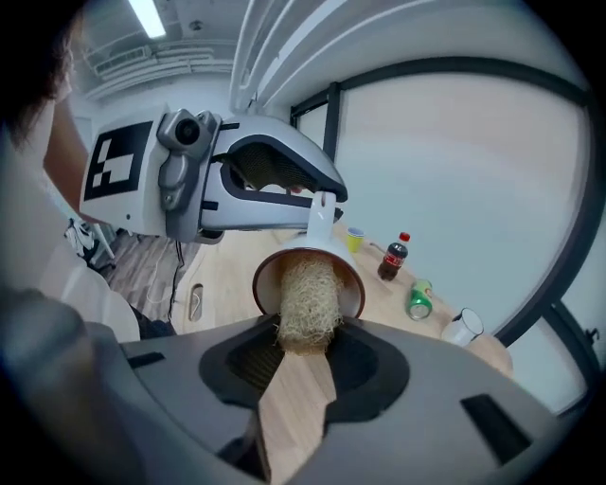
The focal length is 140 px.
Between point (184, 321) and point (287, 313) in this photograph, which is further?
point (184, 321)

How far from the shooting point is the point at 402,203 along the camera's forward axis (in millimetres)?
741

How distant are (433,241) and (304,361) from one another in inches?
32.82

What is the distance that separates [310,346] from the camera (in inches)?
3.43

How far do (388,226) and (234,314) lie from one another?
3.128 feet

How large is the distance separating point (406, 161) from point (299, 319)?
0.98m

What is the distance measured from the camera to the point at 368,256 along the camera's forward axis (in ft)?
1.72

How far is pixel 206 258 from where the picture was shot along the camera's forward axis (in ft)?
1.34

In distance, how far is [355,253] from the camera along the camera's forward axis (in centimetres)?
53.1

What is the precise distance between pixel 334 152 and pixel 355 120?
12.73 inches

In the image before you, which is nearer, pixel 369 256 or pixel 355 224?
pixel 369 256

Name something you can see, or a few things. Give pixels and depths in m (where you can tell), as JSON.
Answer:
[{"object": "straw-coloured fibre scrubber", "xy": [308, 302], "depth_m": 0.095}, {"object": "cup", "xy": [266, 287]}]

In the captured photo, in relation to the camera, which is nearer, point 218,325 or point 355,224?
point 218,325

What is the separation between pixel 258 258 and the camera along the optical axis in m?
0.45

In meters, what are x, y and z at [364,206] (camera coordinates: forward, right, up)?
(1.006, 0.455, 0.267)

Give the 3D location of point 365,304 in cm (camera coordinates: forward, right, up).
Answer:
(33.2, 16.0, -15.8)

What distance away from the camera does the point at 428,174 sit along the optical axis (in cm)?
57.1

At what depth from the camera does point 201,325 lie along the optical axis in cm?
23.3
